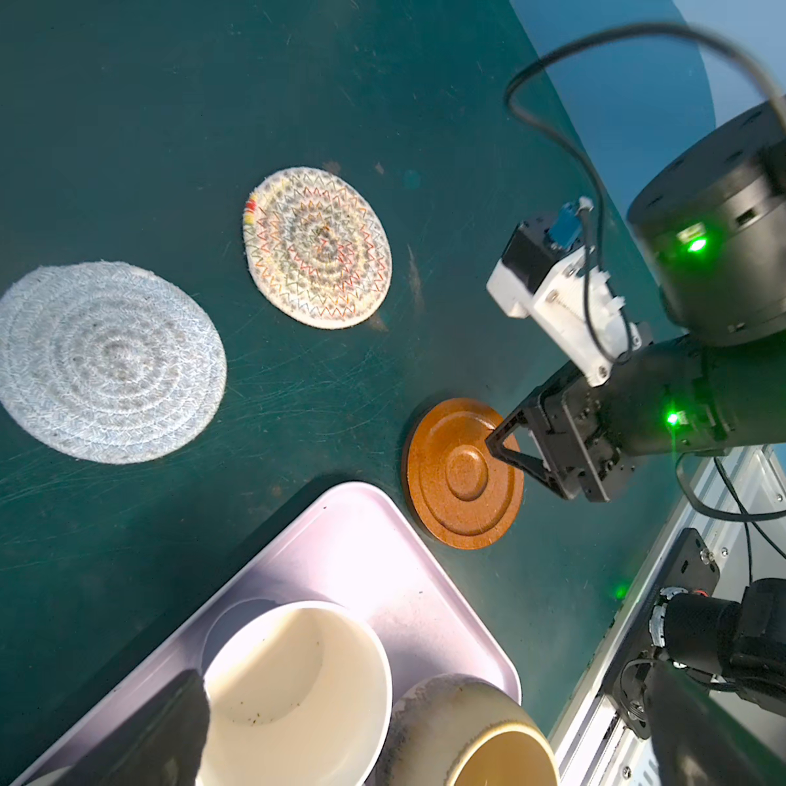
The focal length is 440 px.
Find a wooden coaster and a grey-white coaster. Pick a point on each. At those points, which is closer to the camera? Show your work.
Wooden coaster: at (462, 486), depth ≈ 33.9 cm
Grey-white coaster: at (103, 350), depth ≈ 23.7 cm
Comparison: 23.7 < 33.9
Closer to the camera: grey-white coaster
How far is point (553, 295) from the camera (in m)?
0.241
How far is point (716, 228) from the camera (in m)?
0.145
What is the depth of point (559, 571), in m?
0.382
